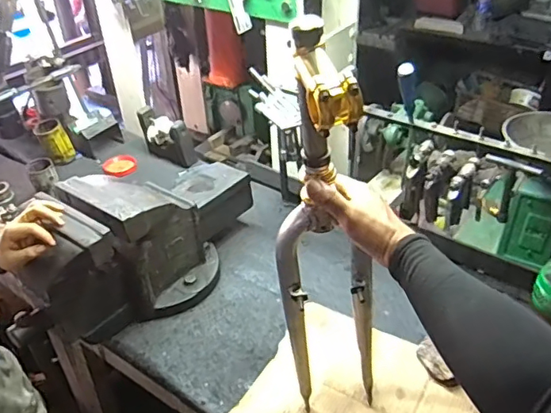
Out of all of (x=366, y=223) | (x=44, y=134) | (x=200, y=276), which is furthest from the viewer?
(x=44, y=134)

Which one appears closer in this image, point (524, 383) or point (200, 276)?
point (524, 383)

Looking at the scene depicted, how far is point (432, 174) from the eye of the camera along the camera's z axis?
0.927m

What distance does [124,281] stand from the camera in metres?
0.994

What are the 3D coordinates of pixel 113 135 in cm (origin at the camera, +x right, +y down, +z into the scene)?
(-49.1, -21.3, 160.0)

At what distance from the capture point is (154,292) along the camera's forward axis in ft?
3.401

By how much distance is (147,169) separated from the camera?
151.7 centimetres

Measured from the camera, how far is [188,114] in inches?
83.28

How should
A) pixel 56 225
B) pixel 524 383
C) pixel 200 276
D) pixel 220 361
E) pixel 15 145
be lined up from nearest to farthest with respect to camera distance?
pixel 524 383 < pixel 56 225 < pixel 220 361 < pixel 200 276 < pixel 15 145

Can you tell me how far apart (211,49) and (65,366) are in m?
1.005

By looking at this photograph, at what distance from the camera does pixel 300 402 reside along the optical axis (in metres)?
0.885

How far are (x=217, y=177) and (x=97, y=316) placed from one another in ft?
1.303

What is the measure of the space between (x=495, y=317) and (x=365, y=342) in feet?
1.190

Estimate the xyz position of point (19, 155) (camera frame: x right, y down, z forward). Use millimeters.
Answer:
(-828, -163, 1707)

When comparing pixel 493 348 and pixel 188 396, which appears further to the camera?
pixel 188 396

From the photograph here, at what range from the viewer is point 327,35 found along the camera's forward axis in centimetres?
152.5

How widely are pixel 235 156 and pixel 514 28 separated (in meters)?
1.692

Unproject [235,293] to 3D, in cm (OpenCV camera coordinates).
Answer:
(-8.4, 18.5, 110.2)

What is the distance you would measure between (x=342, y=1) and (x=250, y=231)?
2.319ft

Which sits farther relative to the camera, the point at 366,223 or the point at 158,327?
the point at 158,327

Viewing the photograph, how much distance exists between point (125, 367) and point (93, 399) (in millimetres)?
387

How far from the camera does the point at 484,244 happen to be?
4.141 ft

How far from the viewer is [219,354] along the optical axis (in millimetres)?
983
